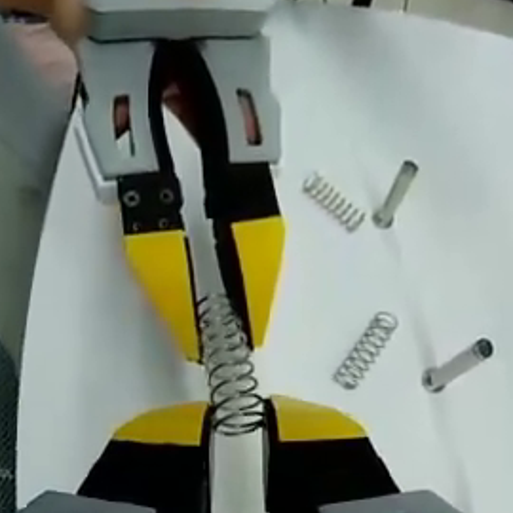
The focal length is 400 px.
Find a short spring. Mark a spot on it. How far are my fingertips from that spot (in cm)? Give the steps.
Where the fingertips would meet: at (236, 408), depth ≈ 12.5 cm
Short spring: at (316, 187), depth ≈ 29.4 cm
Ahead = object depth − fingertip depth = 29.4 − 12.5 = 16.9 cm
Right of the fingertips ≈ 6.4 cm
Down from the fingertips ≈ -9.0 cm
Straight-line distance = √(ahead² + right² + down²) = √(16.9² + 6.4² + (-9.0)²) = 20.2 cm
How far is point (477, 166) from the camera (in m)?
0.333
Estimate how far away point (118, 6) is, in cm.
12.8
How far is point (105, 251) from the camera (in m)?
0.261
